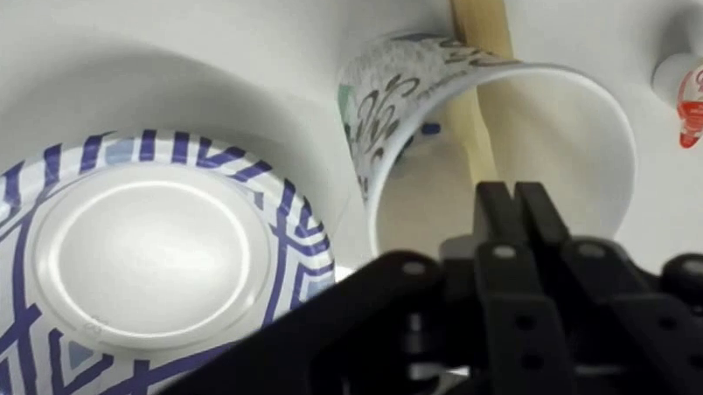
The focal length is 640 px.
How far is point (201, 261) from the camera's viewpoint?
30.0 cm

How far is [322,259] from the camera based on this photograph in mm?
272

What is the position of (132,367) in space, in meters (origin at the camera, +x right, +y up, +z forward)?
(-0.097, -0.075, 0.296)

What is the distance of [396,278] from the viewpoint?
116mm

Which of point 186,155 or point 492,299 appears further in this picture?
point 186,155

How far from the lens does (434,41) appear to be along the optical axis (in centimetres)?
26.3

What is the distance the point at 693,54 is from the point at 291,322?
275mm

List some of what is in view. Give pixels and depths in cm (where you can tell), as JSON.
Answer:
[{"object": "white spoon", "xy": [476, 142]}, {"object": "patterned paper bowl", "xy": [144, 264], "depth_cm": 29.4}]

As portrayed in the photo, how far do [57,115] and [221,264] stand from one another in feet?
0.308

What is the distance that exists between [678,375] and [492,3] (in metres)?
0.222

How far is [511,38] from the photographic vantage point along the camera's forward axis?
0.293 m

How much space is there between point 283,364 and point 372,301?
21 mm

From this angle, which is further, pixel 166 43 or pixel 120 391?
pixel 120 391

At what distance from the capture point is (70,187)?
266mm

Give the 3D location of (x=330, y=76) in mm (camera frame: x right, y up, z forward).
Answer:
(-9, 54, 286)

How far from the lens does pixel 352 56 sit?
11.22 inches

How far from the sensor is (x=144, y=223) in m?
0.286
